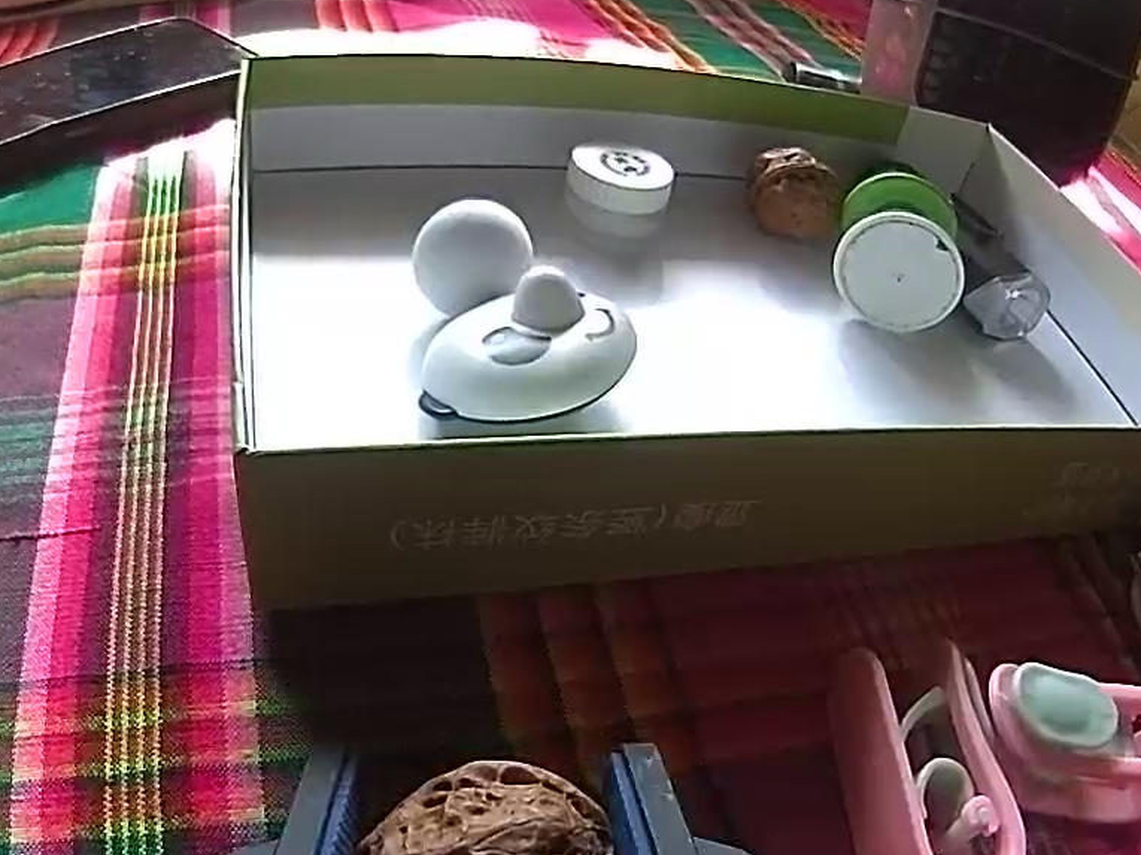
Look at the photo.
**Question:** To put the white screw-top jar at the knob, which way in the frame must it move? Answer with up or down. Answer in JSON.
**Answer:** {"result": "down"}

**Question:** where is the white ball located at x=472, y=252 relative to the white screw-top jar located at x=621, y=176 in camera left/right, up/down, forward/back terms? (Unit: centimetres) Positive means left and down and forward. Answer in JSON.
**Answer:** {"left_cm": 3.6, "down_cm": 3.0, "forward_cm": -3.0}

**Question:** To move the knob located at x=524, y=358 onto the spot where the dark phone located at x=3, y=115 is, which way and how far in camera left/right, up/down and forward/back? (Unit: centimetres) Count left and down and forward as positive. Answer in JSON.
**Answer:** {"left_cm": 15.3, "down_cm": -9.7, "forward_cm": 7.2}

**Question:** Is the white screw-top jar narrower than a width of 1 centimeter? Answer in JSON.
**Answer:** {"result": false}

